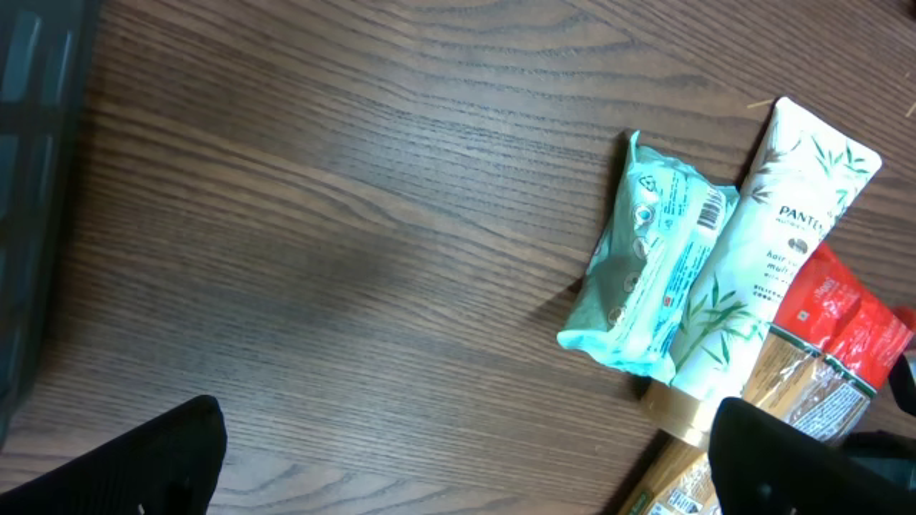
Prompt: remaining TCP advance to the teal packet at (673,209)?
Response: roughly 6.4 inches

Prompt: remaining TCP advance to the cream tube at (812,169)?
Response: roughly 7.9 inches

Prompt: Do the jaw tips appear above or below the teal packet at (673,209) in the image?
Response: below

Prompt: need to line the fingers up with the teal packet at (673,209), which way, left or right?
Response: right

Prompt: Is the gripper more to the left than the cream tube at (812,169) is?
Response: yes

